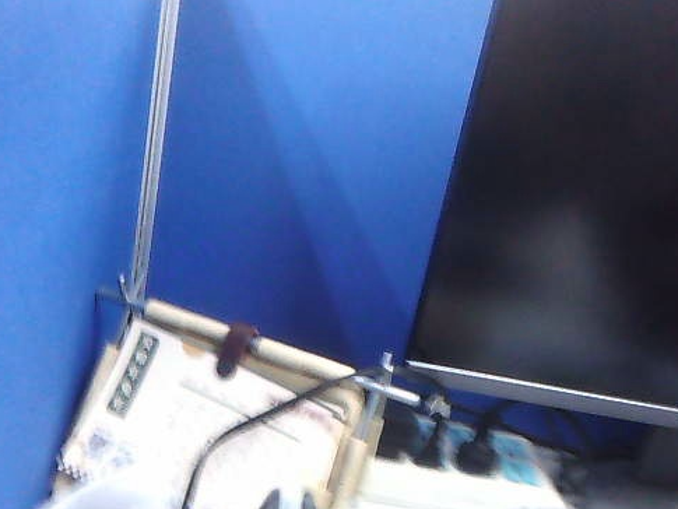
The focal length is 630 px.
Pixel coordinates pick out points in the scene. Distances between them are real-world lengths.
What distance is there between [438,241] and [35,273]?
258 millimetres

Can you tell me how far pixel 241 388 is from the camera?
0.443 metres

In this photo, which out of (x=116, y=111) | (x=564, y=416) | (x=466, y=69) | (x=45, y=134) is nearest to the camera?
(x=45, y=134)

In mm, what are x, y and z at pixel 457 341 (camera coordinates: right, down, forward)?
(89, 65, 474)

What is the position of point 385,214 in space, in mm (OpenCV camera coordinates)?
(44, -38, 599)

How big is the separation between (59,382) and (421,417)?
0.287m

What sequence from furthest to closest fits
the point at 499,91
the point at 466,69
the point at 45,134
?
the point at 466,69, the point at 499,91, the point at 45,134

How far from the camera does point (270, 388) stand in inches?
17.31

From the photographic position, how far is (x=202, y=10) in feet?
1.766

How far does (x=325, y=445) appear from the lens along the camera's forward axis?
0.429 meters

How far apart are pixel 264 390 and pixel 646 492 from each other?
40.5 cm

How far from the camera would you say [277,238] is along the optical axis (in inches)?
23.87

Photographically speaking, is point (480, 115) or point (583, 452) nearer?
point (480, 115)

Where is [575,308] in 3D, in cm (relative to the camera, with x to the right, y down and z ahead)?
(17.4, 4.0, 46.6)

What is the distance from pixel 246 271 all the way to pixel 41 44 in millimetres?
341

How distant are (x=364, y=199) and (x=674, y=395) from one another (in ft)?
0.995

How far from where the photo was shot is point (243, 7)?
1.767ft

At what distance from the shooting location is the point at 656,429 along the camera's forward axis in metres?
0.601

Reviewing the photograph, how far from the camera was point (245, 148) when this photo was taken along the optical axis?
1.894ft

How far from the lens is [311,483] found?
426mm

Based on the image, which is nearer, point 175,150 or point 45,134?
point 45,134

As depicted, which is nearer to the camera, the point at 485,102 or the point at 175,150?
the point at 485,102

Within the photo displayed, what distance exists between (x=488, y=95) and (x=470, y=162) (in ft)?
0.150
